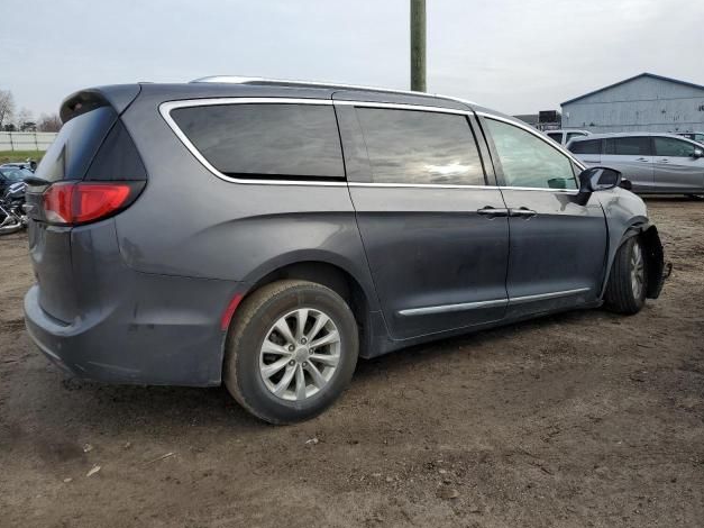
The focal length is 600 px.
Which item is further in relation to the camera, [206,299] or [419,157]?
[419,157]

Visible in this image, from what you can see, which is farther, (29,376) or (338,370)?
(29,376)

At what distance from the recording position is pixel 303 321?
9.93 ft

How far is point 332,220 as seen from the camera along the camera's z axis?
313 cm

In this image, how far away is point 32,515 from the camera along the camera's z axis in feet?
7.81

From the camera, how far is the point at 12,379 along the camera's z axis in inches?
152

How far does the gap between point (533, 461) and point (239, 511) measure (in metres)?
1.32

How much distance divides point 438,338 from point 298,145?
150 centimetres

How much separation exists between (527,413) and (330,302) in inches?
48.2

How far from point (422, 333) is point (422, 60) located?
542 centimetres

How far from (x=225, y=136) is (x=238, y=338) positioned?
99cm

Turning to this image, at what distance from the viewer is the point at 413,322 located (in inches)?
139

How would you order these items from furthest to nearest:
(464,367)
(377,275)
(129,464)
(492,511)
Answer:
(464,367), (377,275), (129,464), (492,511)

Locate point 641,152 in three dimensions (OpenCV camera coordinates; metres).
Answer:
(7.20, -2.78, 14.85)

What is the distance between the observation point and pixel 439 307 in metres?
3.63

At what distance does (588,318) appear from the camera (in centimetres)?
501

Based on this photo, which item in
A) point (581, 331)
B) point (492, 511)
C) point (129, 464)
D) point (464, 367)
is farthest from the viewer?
point (581, 331)

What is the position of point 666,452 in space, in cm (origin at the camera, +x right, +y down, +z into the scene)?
(147, 88, 279)

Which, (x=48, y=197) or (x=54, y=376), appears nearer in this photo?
(x=48, y=197)

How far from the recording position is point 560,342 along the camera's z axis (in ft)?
14.4

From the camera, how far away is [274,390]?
2.99m

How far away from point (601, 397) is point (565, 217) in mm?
1452

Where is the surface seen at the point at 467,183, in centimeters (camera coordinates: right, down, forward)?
(74, -51, 382)
